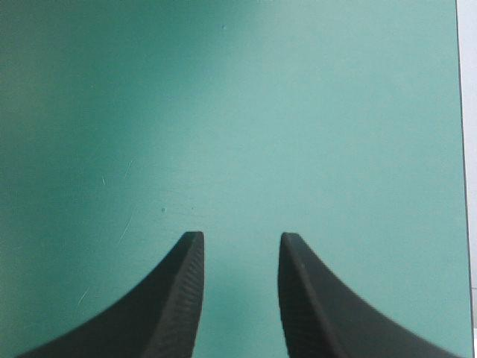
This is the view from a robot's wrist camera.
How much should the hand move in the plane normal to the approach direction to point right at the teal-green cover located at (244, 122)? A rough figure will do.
Shift 1 centimeter to the right and 4 centimeters down.

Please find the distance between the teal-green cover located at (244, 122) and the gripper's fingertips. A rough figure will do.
It's 32 centimeters.

